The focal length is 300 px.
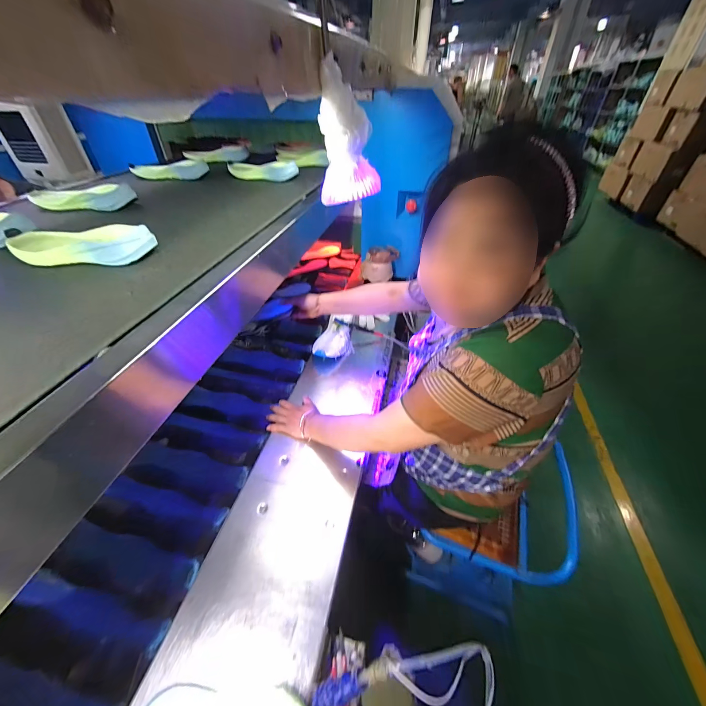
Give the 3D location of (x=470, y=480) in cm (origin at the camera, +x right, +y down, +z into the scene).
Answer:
(24.3, 26.5, 62.5)

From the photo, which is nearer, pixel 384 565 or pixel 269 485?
pixel 269 485

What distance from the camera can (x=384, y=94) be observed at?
92.8 centimetres

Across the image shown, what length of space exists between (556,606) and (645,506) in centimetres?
85.6

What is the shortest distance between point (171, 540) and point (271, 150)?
140.6cm

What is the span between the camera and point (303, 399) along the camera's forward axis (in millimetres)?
794

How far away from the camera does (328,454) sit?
0.70 metres

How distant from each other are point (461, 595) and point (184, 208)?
4.470 ft

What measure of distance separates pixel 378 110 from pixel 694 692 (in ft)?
6.58

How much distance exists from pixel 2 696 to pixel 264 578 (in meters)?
0.39

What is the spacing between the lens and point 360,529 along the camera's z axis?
44.56 inches

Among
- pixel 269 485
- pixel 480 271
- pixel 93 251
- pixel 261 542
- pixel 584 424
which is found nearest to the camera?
pixel 480 271

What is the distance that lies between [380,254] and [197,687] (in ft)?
3.80

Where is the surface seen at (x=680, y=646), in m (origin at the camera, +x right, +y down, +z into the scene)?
(1.085, 0.972, 0.997)

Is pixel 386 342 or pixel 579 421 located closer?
pixel 386 342

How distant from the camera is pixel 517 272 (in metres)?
0.40

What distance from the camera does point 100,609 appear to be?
1.898 feet

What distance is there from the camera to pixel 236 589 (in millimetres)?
511

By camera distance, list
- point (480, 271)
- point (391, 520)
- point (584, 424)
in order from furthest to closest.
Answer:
point (584, 424)
point (391, 520)
point (480, 271)

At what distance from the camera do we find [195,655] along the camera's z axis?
445 millimetres

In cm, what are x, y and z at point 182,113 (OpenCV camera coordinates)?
(-11.3, -15.9, 20.0)

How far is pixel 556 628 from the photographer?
1.00m

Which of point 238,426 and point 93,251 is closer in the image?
point 93,251
